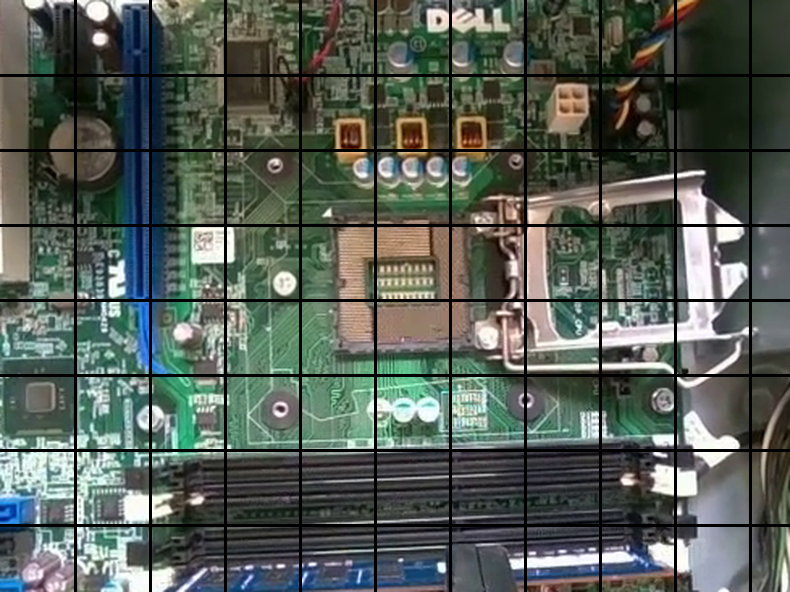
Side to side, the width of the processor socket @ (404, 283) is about 4.0 centimeters.
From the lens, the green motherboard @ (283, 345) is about 19.5 centimeters away.
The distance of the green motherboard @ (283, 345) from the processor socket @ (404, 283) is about 4.2 centimeters.
